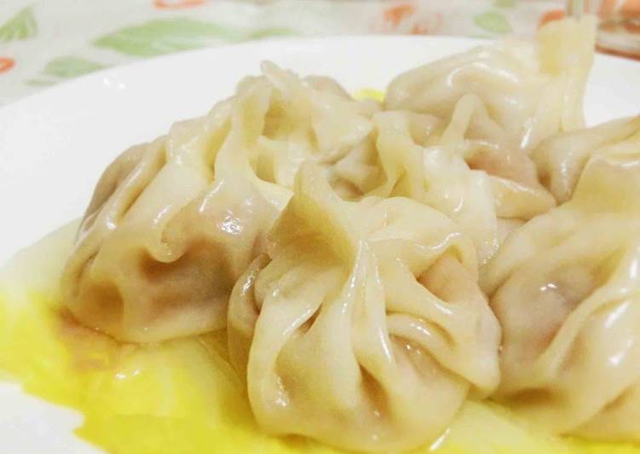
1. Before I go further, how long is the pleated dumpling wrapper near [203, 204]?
6.0 centimetres
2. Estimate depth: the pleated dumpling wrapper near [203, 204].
21.8 centimetres
